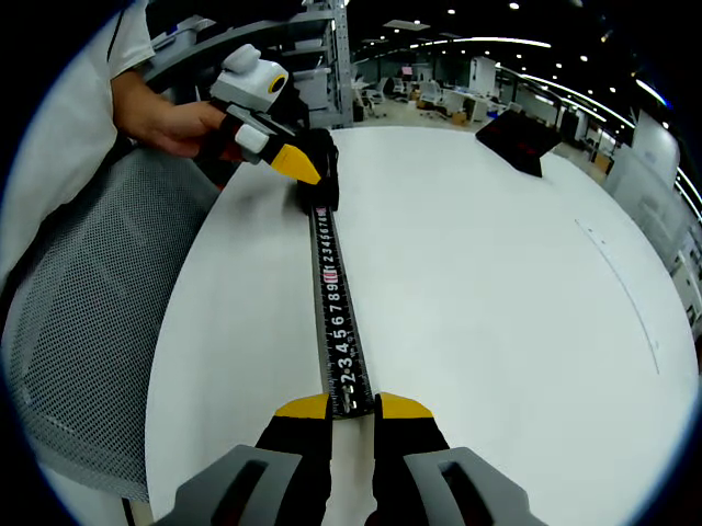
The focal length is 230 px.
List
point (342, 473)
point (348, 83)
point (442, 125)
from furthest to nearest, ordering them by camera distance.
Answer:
point (442, 125)
point (348, 83)
point (342, 473)

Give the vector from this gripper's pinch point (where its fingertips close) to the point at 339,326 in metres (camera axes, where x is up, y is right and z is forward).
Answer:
(0.031, -0.014, 0.023)

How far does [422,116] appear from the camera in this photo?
313.0 cm

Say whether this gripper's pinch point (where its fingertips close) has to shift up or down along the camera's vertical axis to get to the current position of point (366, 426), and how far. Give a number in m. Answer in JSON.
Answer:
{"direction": "down", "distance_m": 0.025}

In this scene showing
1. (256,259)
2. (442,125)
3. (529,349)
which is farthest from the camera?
(442,125)

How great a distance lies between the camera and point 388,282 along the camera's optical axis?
0.594ft

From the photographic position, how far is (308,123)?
2.808ft

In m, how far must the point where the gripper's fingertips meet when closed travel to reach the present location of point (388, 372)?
0.022

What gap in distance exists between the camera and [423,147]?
0.372m

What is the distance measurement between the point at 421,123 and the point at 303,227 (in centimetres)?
364.8

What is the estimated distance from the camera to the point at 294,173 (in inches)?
8.21

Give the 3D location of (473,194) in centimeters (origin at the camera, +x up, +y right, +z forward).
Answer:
(11.0, 15.4, 25.9)

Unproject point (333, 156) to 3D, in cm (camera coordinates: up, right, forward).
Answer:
(13.4, -2.3, 22.7)

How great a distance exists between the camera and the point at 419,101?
11.639 feet

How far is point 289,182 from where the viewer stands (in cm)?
30.3

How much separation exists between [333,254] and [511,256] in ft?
0.566

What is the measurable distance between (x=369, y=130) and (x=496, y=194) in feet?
1.161

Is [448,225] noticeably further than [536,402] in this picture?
Yes

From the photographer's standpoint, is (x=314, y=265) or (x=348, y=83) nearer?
(x=314, y=265)

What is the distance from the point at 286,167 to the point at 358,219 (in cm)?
9.1

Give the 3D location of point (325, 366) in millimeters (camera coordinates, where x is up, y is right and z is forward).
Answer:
(-57, -19, 142)

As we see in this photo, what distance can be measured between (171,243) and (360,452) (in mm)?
310

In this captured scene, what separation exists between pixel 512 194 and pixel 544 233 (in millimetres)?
86

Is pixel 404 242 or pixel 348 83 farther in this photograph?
pixel 348 83

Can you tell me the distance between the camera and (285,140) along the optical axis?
209mm

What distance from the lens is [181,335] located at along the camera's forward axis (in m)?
0.156

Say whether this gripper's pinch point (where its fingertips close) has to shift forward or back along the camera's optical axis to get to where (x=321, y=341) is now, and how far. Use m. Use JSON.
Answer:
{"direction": "forward", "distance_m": 0.028}
